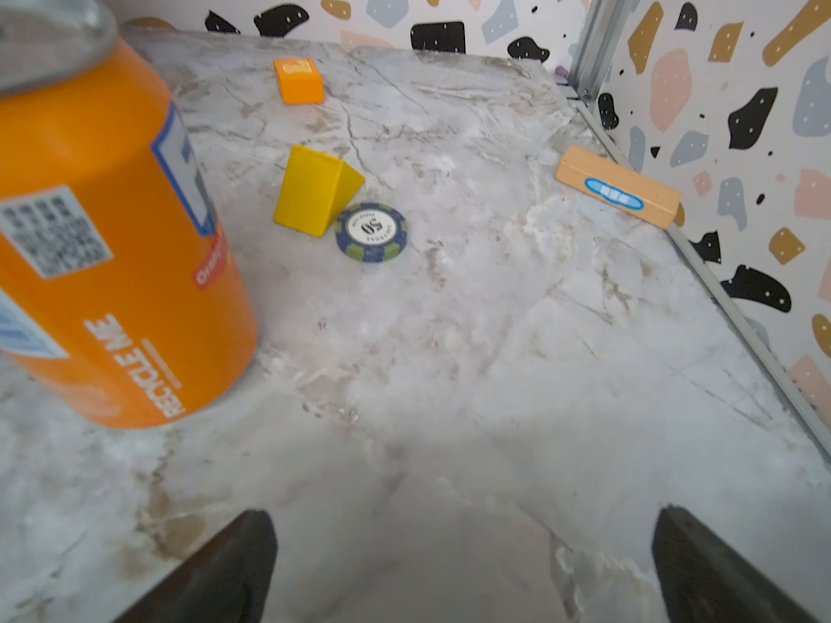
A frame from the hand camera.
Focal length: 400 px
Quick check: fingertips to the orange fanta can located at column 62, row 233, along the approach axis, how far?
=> 1.9 cm
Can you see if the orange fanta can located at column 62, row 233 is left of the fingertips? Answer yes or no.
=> yes
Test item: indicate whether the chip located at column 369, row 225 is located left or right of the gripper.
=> left
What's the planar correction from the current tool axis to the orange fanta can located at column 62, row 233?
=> 8.7 cm left and 6.1 cm up
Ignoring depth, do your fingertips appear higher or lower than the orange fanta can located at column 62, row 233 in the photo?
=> lower
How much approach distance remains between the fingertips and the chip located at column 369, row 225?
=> 15.9 cm
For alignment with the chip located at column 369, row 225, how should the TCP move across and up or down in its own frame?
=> 5.8 cm left and 2.1 cm up
